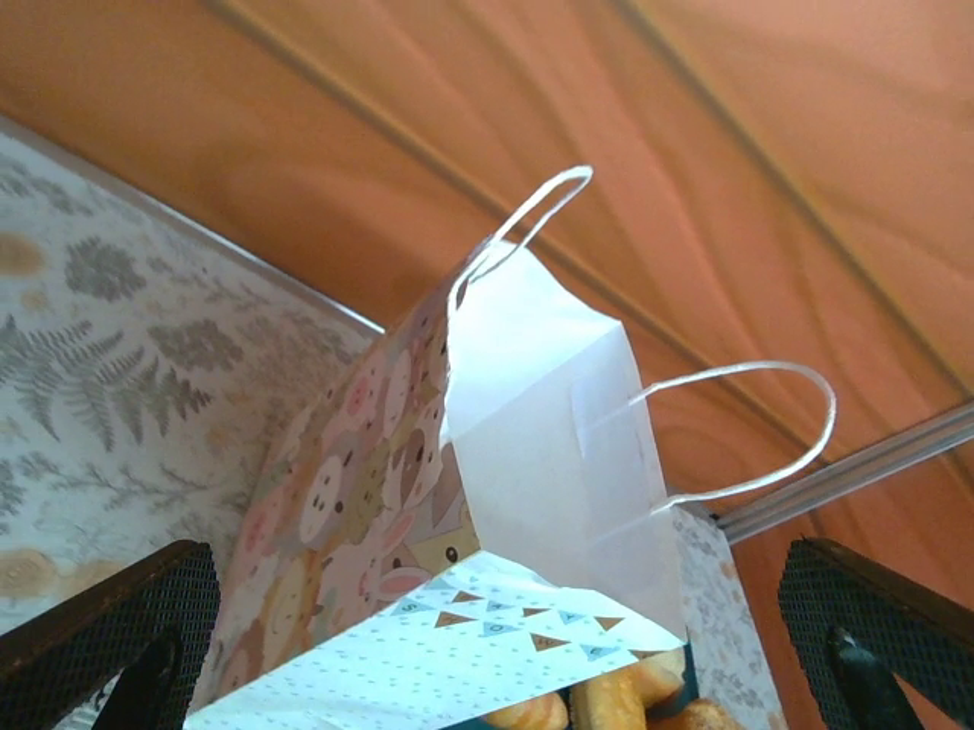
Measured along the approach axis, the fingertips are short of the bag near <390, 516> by 4.4 inches.
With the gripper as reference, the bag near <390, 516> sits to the left.
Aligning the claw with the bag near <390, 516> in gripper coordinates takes 1.6 inches left and 3.4 inches down.
